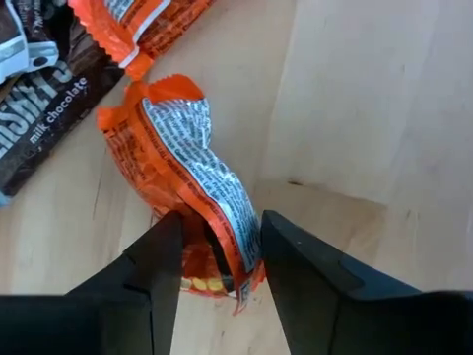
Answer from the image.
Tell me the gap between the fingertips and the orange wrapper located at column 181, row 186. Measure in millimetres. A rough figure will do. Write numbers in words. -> Twenty-six millimetres
